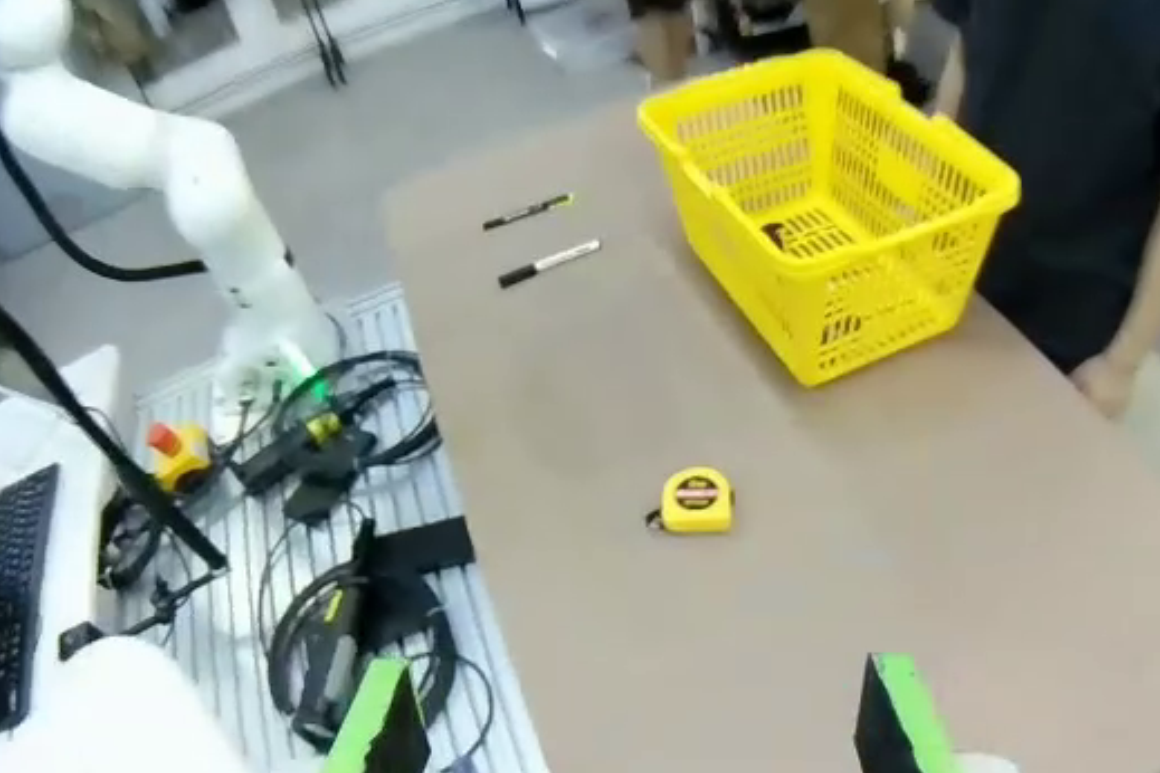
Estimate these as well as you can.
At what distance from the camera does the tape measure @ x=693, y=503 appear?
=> Roughly 703 millimeters.
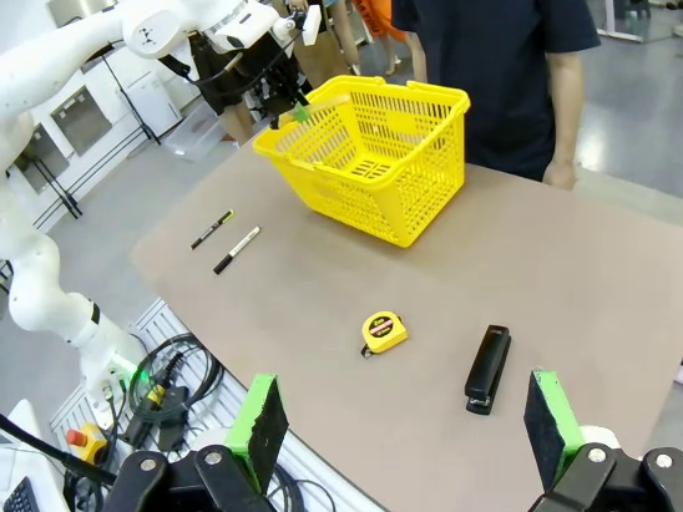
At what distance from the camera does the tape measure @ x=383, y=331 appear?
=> Roughly 666 millimeters.
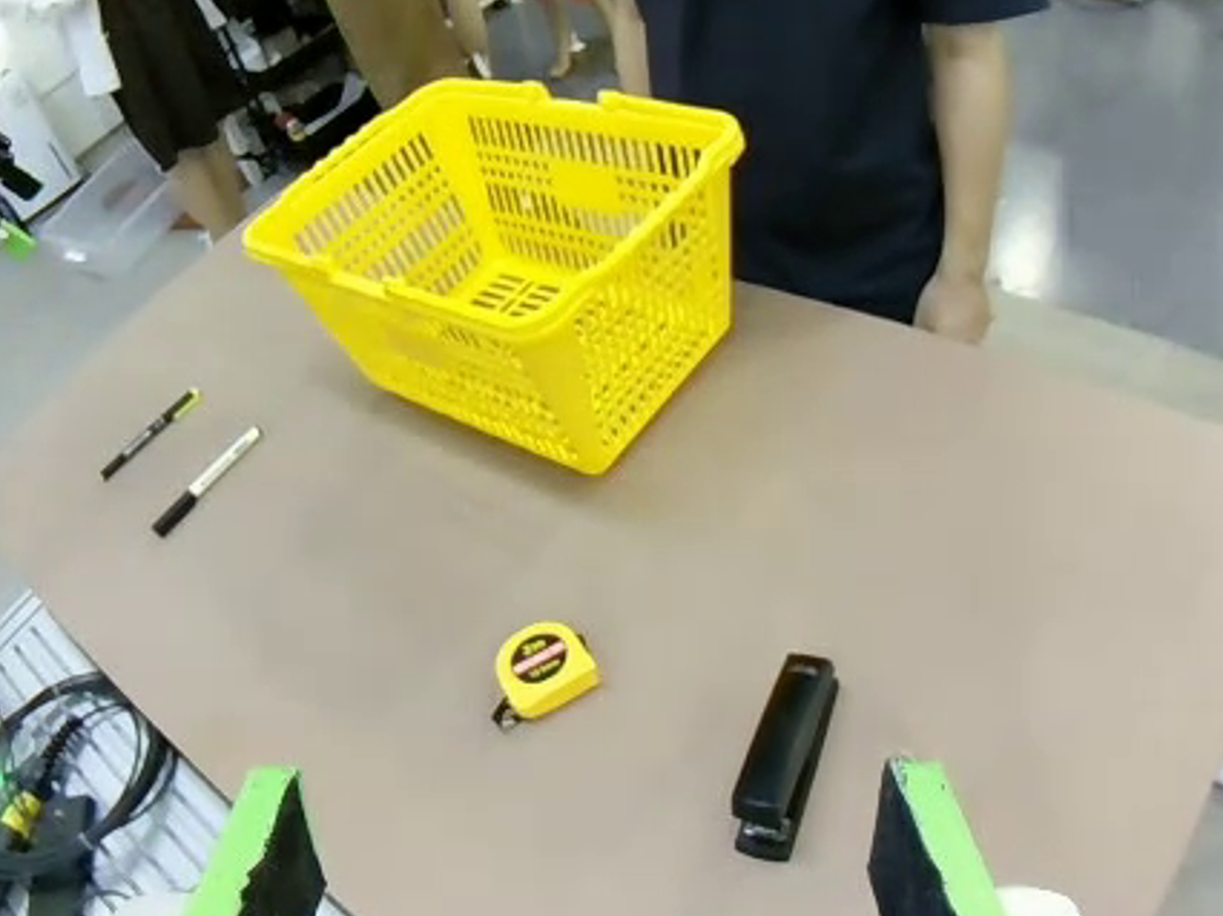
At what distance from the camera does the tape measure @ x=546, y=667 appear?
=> Roughly 667 millimeters.
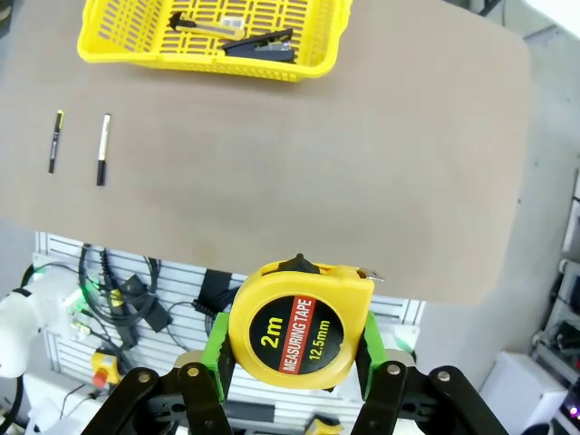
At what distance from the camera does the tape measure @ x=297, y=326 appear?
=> Roughly 121 millimeters.
